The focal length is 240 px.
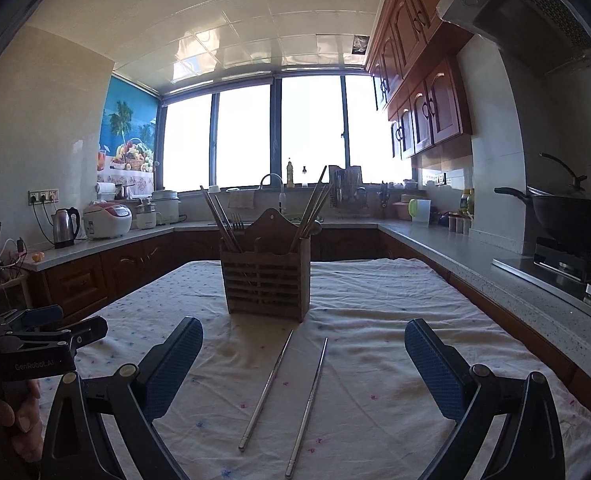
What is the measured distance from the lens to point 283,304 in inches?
15.38

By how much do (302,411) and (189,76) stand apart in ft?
9.145

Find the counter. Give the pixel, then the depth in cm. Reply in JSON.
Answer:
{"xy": [494, 270], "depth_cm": 40.9}

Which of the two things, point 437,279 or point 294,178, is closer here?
point 437,279

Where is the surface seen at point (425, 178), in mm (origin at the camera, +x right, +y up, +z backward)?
(1124, 544, -1857)

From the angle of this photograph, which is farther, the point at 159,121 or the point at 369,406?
the point at 159,121

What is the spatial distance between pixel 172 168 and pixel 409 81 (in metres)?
2.339

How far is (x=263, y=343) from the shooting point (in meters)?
0.319

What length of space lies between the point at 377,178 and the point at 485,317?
1936mm

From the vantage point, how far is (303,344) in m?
0.318

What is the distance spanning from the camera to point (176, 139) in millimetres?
2264

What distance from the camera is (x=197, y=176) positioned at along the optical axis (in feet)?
7.545

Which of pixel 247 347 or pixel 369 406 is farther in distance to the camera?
pixel 247 347

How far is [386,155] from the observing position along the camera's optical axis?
2.016 metres

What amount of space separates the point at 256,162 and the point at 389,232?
152.7 centimetres

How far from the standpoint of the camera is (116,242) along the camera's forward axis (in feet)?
3.451

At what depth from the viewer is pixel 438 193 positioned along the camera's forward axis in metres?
1.600

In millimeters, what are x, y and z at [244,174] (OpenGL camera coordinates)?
(-495, 634, -2256)
